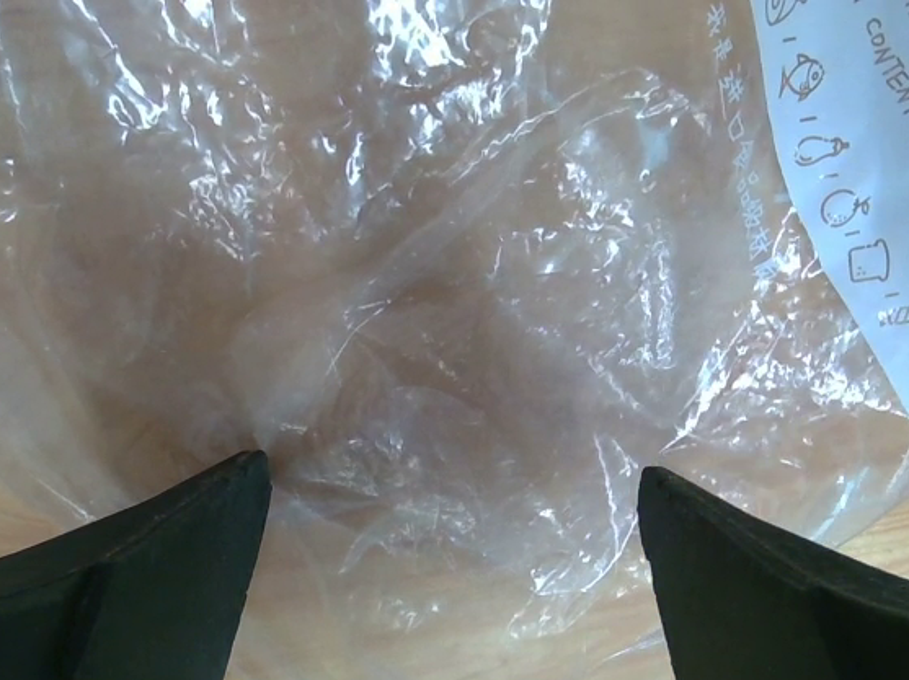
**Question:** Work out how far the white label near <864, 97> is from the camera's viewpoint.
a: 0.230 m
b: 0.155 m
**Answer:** b

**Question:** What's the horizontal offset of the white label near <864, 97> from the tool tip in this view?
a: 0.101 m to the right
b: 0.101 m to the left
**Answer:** a

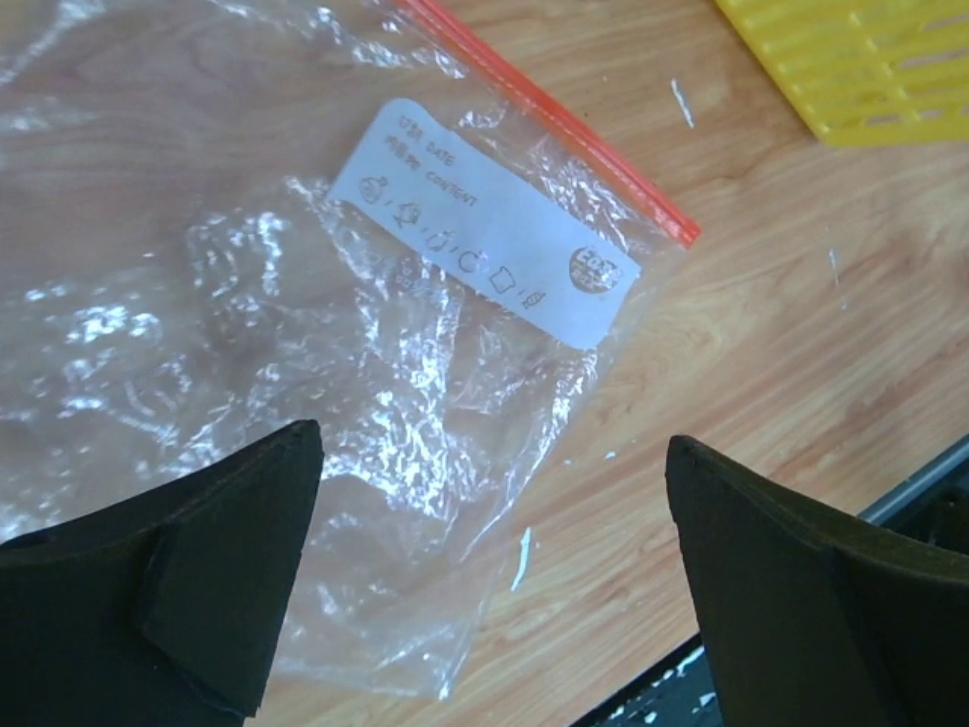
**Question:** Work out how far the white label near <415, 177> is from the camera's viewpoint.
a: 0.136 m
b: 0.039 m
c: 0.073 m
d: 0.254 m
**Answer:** d

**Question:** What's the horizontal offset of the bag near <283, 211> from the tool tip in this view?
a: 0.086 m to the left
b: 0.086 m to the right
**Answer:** a

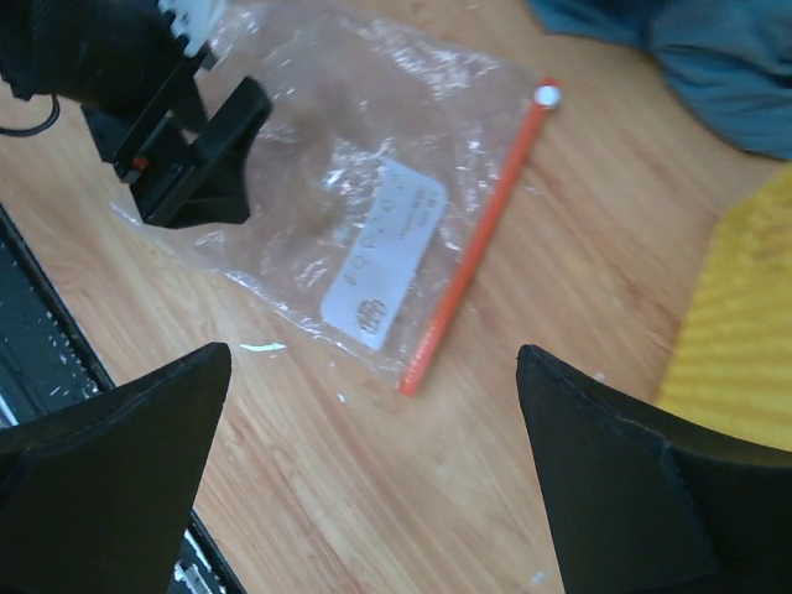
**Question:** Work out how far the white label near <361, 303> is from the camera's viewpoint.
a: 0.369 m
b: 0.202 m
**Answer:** a

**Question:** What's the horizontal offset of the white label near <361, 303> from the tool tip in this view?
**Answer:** 0.017 m to the left.

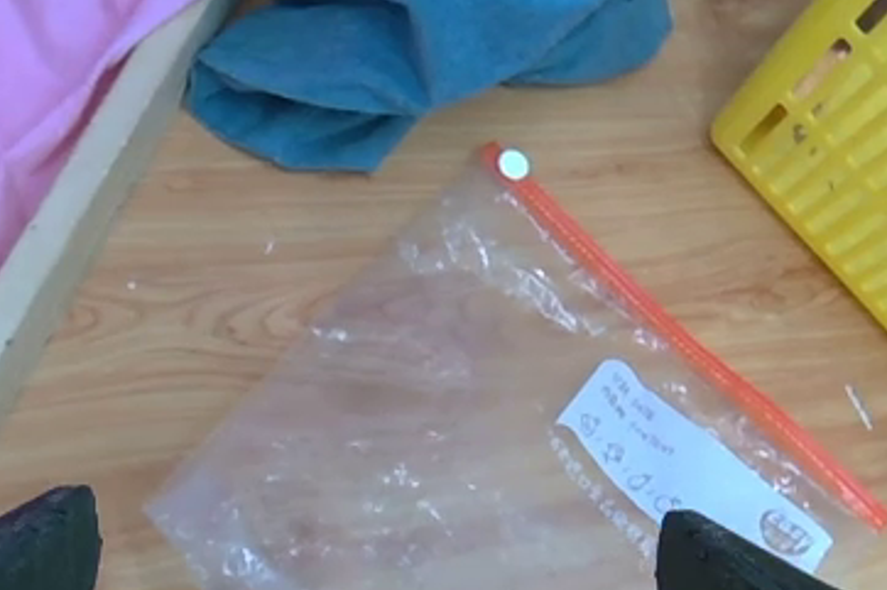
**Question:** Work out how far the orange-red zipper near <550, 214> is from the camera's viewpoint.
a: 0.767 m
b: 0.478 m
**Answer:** b

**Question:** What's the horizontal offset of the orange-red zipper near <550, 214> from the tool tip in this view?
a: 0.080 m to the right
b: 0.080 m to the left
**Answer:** a

